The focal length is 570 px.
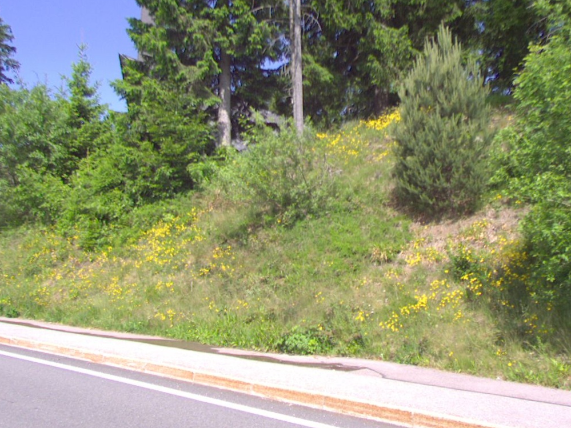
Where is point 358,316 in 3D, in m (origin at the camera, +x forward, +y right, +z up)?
(9.80, 1.27, -1.74)

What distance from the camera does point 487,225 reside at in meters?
11.0

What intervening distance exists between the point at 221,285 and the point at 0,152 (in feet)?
46.6

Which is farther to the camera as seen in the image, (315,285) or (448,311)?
(315,285)

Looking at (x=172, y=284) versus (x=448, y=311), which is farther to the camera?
(x=172, y=284)

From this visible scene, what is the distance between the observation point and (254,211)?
13.7 meters

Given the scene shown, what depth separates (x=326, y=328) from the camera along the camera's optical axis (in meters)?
9.56

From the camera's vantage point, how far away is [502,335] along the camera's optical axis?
7.89 meters

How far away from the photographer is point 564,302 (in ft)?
26.8

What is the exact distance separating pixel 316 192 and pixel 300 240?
185 cm

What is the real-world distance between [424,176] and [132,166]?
32.3ft

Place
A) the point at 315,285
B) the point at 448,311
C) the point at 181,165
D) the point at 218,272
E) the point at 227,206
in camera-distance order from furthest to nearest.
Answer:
the point at 181,165
the point at 227,206
the point at 218,272
the point at 315,285
the point at 448,311

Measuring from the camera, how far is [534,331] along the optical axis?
26.2ft

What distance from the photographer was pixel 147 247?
1598cm

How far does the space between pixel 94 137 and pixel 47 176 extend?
11.2ft

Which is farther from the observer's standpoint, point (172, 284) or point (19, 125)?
point (19, 125)

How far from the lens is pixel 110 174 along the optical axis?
61.6ft

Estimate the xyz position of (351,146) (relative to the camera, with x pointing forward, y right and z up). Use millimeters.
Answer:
(16906, 1956, 1918)

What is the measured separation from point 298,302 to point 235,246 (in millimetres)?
2948

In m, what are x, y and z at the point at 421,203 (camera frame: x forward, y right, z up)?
(12.48, 2.98, 0.23)

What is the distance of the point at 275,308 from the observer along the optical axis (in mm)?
10807

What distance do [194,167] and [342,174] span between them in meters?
4.73

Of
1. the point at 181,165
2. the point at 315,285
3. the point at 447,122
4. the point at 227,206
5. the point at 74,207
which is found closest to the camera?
the point at 315,285
